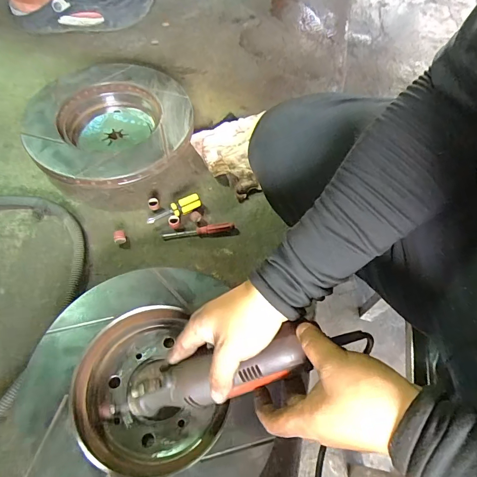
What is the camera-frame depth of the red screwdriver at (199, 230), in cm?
48.9
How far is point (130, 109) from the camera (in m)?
0.533
